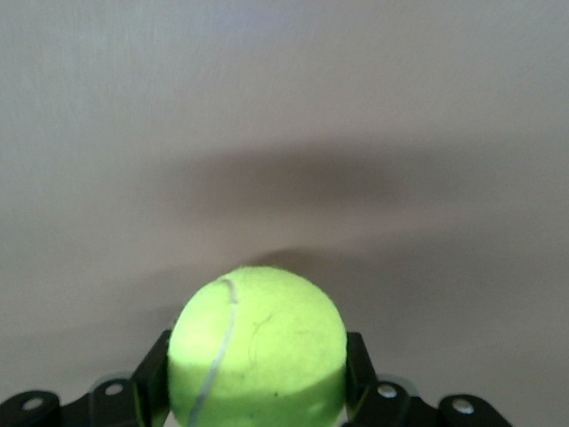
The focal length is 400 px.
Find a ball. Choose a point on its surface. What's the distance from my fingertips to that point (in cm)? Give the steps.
Where the fingertips would meet: at (264, 351), depth ~ 16.4 cm
Ball: at (257, 342), depth ~ 12.1 cm
Forward = object depth - fingertip depth = 12.1 - 16.4 = -4.3 cm
Right of the fingertips ~ 0.1 cm
Down from the fingertips ~ -1.8 cm
Straight-line distance = sqrt(forward**2 + right**2 + down**2) = sqrt((-4.3)**2 + 0.1**2 + (-1.8)**2) = 4.7 cm
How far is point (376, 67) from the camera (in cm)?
16.3
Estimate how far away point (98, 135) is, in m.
0.158
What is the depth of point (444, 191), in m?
0.179
